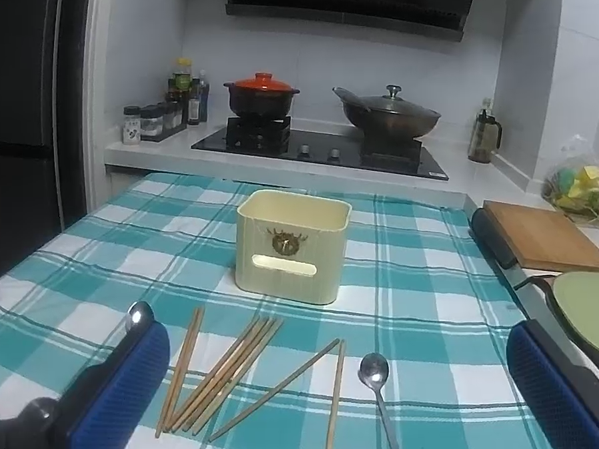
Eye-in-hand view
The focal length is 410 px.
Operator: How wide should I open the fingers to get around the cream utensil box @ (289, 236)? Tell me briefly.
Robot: Roughly 15.6 centimeters.
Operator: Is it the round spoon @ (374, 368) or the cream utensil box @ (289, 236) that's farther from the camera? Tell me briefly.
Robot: The more distant is the cream utensil box.
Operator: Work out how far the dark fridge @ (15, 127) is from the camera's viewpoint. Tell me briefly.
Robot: Somewhere near 98.1 centimeters.
